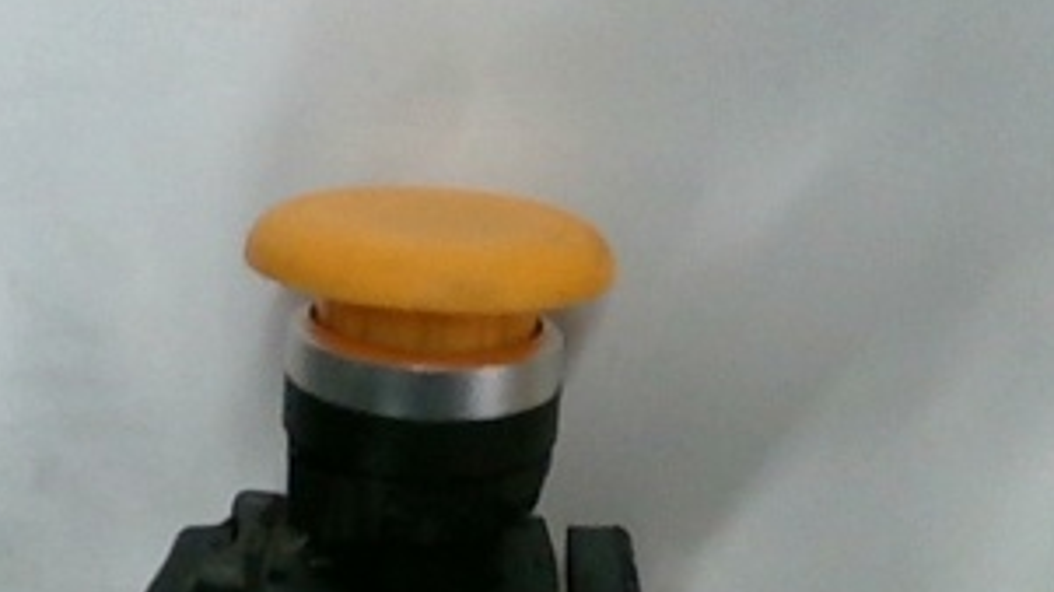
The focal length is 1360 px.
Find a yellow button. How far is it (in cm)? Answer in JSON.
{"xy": [418, 271], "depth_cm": 13.9}
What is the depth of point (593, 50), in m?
0.165
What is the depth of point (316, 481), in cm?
14.2
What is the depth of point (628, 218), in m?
0.168
